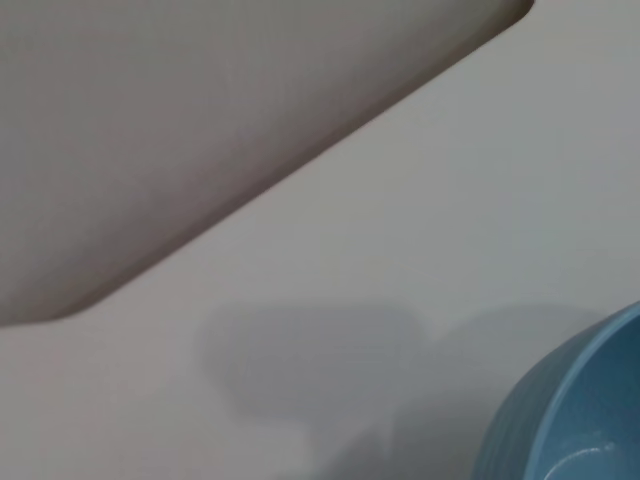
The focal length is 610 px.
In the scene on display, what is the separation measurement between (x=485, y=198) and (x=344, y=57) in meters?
0.11

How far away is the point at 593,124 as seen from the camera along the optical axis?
1.114ft

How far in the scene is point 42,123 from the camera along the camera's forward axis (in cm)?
24.9

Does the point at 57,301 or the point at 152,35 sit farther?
the point at 57,301

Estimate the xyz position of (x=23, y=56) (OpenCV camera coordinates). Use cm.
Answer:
(-10.6, -6.8, 22.5)

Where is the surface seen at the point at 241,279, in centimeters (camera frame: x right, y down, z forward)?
(-3.7, 1.9, 31.0)

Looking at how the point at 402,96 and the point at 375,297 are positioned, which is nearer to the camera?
the point at 375,297

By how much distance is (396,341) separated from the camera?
28.7 centimetres

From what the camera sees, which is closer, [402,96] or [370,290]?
[370,290]

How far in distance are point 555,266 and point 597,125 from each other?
94 mm

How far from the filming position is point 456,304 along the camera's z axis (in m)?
0.29

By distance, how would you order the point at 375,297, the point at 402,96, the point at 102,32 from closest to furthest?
the point at 102,32
the point at 375,297
the point at 402,96

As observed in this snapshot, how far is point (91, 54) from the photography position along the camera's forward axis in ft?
0.79

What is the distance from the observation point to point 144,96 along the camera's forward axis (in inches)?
10.72

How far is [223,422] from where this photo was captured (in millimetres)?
275

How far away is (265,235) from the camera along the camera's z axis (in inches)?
12.65

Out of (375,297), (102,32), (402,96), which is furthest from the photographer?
(402,96)

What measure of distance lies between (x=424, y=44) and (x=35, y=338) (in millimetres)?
281

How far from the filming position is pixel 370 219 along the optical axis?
321 millimetres

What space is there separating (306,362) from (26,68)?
0.17 m

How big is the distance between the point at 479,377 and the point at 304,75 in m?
0.18

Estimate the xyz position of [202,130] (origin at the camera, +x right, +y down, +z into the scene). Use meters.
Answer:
(-0.056, -0.057, 0.310)

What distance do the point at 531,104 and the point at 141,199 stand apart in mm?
223
